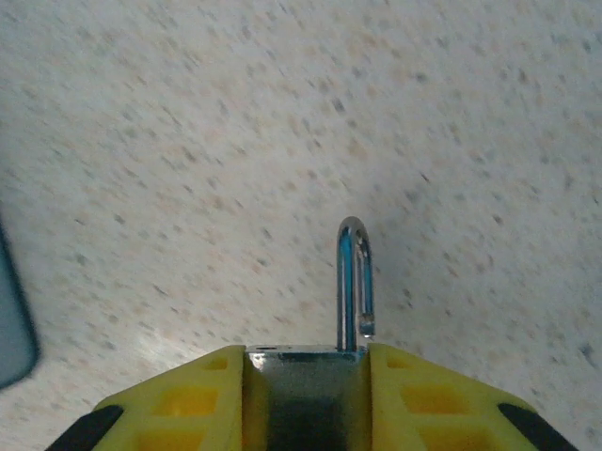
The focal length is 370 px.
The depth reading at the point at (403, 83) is 12 cm.
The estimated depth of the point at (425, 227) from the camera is 12 cm.
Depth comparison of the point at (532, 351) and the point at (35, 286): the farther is the point at (35, 286).
